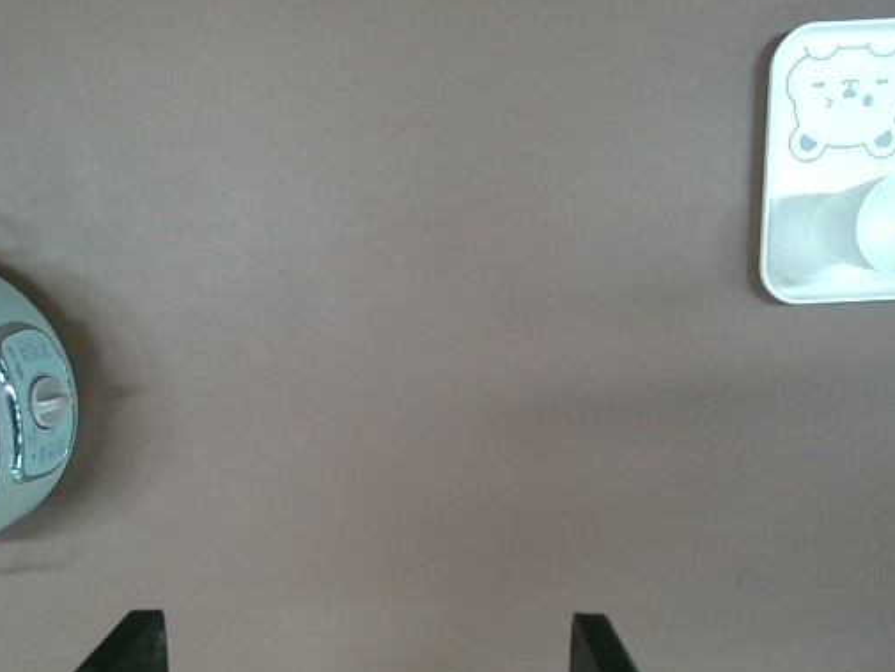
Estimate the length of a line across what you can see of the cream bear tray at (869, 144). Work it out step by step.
Real size ≈ 22.0 cm
Edges: (866, 22), (866, 298)
Apparent size = 298 − 22 = 276 px
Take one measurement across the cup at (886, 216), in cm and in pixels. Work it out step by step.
Real size ≈ 6.7 cm
Edges: (886, 178), (886, 272)
Apparent size = 272 − 178 = 94 px
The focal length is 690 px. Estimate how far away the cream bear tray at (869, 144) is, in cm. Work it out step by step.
Depth = focal length × real size / apparent size = 690 × 22.0 / 276 = 55.0 cm
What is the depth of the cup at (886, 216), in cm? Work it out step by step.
Depth = focal length × real size / apparent size = 690 × 6.7 / 94 = 49.2 cm
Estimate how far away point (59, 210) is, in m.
0.581
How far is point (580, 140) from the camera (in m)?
0.567
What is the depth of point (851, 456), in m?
0.618
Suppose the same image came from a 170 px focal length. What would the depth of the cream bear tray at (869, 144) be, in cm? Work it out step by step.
Depth = focal length × real size / apparent size = 170 × 22.0 / 276 = 13.6 cm
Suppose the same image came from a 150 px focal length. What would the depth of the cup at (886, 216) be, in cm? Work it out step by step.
Depth = focal length × real size / apparent size = 150 × 6.7 / 94 = 10.7 cm
